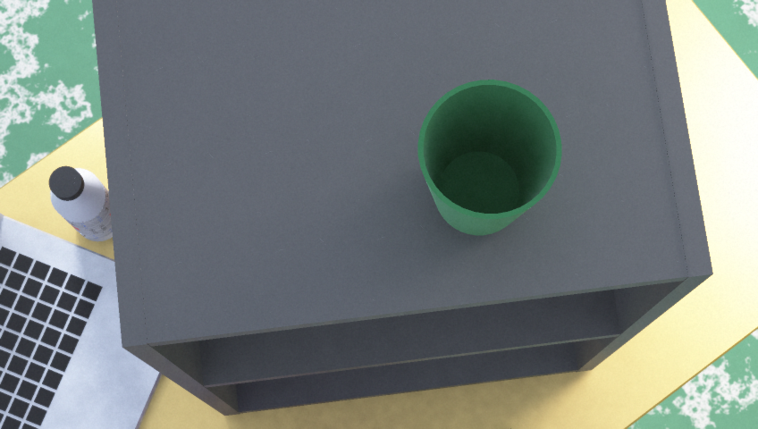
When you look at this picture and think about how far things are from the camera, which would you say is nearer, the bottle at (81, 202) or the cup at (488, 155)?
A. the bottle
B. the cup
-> B. the cup
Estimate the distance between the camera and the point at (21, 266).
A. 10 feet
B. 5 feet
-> B. 5 feet
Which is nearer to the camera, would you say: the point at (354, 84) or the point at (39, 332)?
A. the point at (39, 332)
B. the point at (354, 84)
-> B. the point at (354, 84)
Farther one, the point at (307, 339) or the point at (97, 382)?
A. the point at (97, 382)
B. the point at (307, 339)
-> A. the point at (97, 382)
